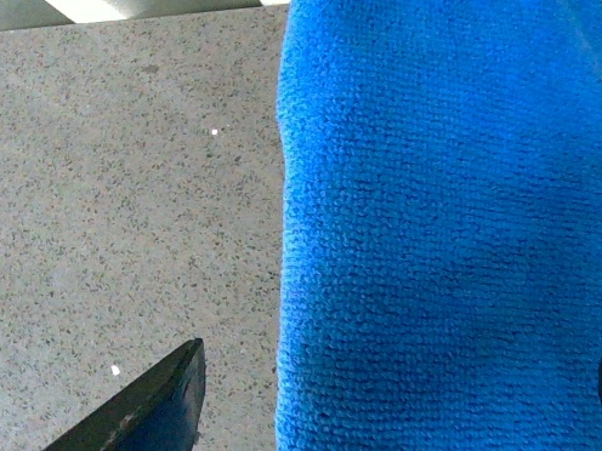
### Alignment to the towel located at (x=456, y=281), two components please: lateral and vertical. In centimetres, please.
1.7 cm right / 0.5 cm up

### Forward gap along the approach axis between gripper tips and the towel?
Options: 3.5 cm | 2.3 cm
2.3 cm

